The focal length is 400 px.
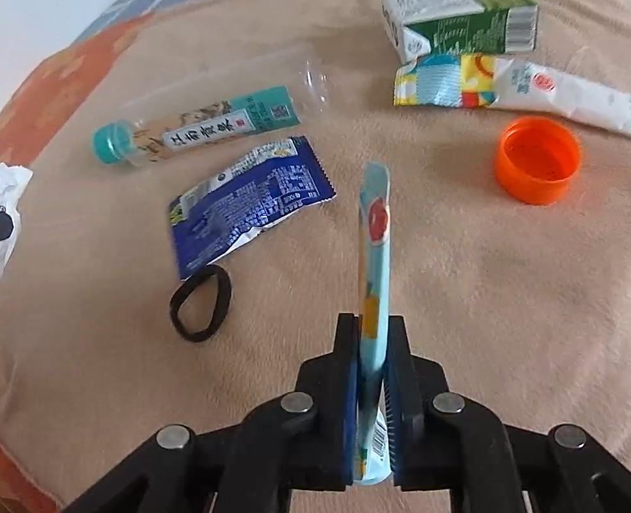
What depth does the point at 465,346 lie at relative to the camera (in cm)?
16.7

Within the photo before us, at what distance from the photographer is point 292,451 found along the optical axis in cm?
6.9

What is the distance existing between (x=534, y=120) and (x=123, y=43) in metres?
0.60

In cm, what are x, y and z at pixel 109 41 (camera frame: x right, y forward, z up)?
(-36.9, 54.6, 35.4)

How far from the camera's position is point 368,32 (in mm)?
296

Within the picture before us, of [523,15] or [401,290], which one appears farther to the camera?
[523,15]

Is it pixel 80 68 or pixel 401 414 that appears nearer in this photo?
pixel 401 414

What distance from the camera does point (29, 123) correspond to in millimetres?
499

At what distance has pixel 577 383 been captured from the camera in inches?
5.62

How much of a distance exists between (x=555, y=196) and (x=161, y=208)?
244 mm

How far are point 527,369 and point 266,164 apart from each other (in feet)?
0.58

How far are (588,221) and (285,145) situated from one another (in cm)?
18.2

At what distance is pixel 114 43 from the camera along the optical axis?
1.727 ft

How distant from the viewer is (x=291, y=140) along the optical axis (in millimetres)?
245

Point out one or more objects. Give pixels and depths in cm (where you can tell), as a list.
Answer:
- white tube [585,94]: 18.9 cm
- green-white carton [459,20]: 21.9 cm
- light-blue fruit-print wrapper [375,250]: 9.1 cm
- blue snack wrapper [247,204]: 21.7 cm
- black hair tie [202,297]
- teal cap [116,142]: 27.2 cm

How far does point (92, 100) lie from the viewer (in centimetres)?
39.9

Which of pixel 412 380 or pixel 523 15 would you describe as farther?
pixel 523 15

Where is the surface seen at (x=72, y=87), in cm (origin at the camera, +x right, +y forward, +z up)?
(-38.9, 49.3, 24.8)
